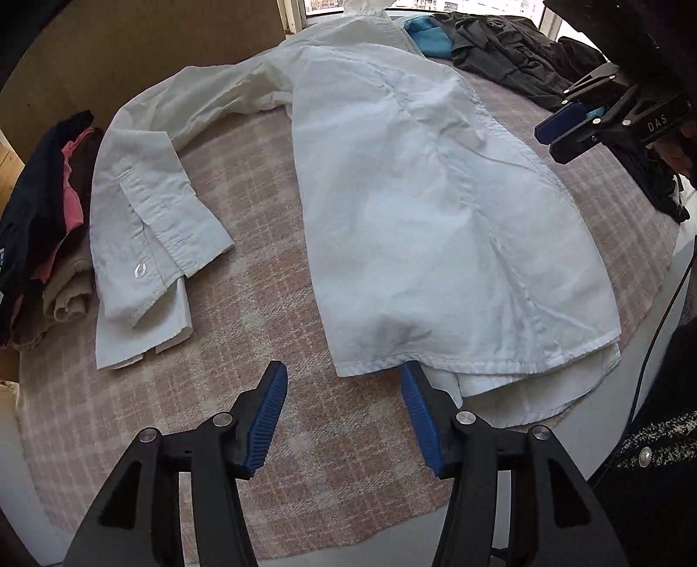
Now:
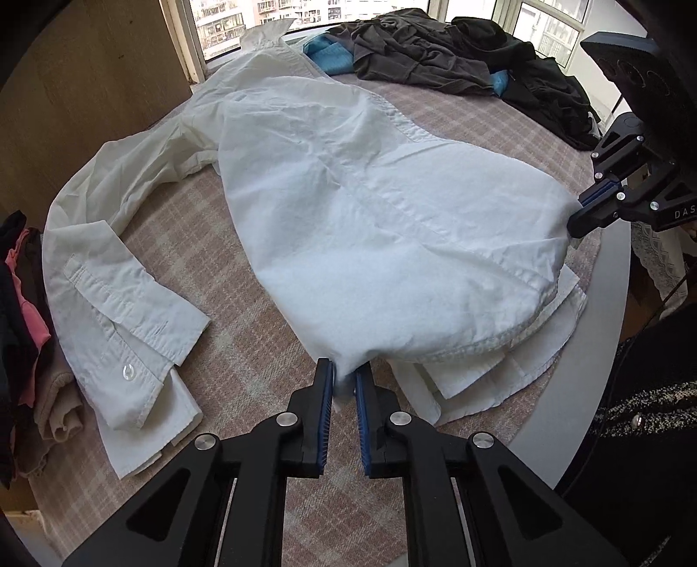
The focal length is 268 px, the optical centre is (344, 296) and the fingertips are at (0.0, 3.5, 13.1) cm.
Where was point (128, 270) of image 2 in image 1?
[174, 181]
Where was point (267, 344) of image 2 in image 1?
[279, 282]
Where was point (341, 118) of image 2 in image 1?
[425, 87]
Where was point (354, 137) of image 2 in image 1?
[434, 102]
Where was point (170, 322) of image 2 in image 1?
[195, 235]
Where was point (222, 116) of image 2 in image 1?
[306, 60]
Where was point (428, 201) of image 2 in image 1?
[491, 194]
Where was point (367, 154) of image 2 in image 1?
[445, 120]
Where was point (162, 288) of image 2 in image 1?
[200, 204]
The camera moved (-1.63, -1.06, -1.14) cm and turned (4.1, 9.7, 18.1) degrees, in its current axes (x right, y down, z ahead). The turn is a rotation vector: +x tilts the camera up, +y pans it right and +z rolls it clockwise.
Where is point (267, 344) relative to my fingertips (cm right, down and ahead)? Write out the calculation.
Same point in image 1: (279, 282)
Lens distortion: small
Corrected for the turn = (279, 282) rotated by (-4.1, -9.7, -18.1) degrees = (231, 330)
Parallax in x = 231 - 267 = -36 px
Pixels from centre = 231 - 344 = -113 px
Depth = (focal length * move right - pixels from centre * move ahead) / parallax = (268 * (-1.63) - (-113) * (-1.14)) / (-36) = (-436.84 - 128.82) / (-36) = -565.66 / (-36) = 15.7 cm
Right of the camera: about -4.7 cm
Down from the camera: about 2.9 cm
From the fingertips = (right, down, depth) - fingertips = (-4.7, 2.9, 15.7) - (0.0, 3.5, 13.1) = (-4.7, -0.6, 2.6) cm
Is that point where the fingertips would close? no
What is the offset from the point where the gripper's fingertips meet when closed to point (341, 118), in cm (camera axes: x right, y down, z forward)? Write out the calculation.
Same point in image 1: (425, 87)
Lens distortion: too large to triangulate
Depth: about 20.3 cm
Right of the camera: about -0.3 cm
Down from the camera: about -16.0 cm
From the fingertips = (right, down, depth) - fingertips = (-0.3, -16.0, 20.3) - (0.0, 3.5, 13.1) = (-0.3, -19.5, 7.2) cm
Is that point where the fingertips would close? no
